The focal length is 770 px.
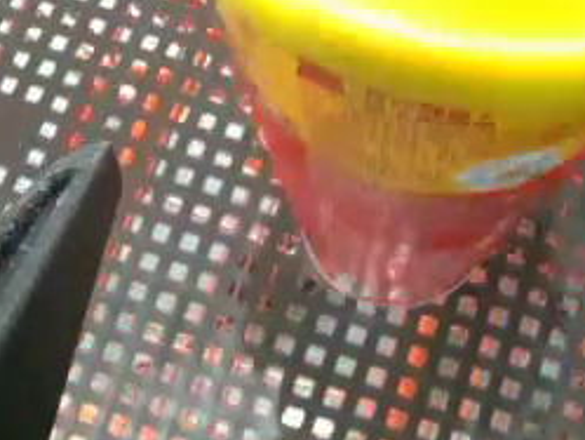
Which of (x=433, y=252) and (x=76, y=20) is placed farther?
(x=76, y=20)

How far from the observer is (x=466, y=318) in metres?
0.255

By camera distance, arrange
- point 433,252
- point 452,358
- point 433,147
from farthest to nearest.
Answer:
point 452,358, point 433,252, point 433,147

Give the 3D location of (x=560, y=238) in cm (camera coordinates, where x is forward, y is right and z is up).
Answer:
(25.8, 9.2, -0.6)

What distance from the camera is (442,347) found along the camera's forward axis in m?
0.253

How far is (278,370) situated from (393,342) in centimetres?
3.9

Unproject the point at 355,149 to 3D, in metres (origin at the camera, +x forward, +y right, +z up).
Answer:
(0.093, 0.008, 0.009)

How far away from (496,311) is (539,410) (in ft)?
0.114

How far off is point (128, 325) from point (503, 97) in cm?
21.5

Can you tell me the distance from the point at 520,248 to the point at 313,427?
0.301 feet

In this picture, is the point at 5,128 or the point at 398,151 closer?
the point at 398,151

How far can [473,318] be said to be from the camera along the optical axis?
254 millimetres

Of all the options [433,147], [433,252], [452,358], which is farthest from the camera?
[452,358]

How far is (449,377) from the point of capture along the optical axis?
0.251 meters

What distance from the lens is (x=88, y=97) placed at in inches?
11.13

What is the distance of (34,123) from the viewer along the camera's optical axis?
0.283 m

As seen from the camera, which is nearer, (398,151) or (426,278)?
(398,151)

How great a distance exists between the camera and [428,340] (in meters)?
0.254

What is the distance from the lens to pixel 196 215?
271 mm

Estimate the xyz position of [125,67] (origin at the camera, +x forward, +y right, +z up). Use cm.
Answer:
(28.5, -6.0, 5.5)

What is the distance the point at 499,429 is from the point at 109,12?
20.2 cm

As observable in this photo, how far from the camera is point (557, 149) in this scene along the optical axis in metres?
0.088

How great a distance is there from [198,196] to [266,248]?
30mm
